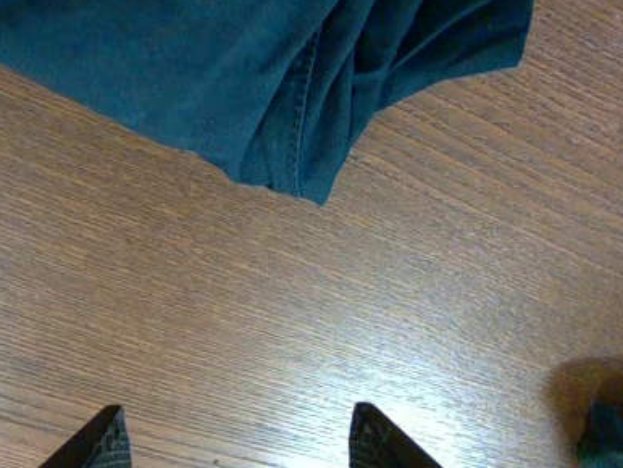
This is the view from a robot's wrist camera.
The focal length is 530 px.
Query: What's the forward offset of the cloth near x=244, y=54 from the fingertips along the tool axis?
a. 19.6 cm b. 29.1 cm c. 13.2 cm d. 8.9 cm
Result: d
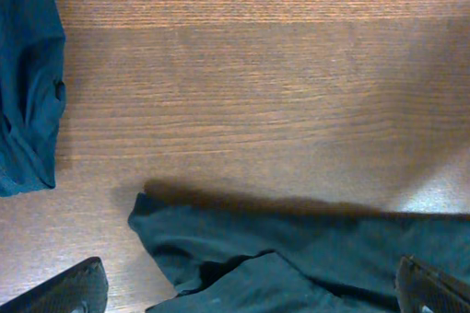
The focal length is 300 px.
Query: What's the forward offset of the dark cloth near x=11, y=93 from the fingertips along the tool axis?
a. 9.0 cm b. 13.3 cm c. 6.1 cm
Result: b
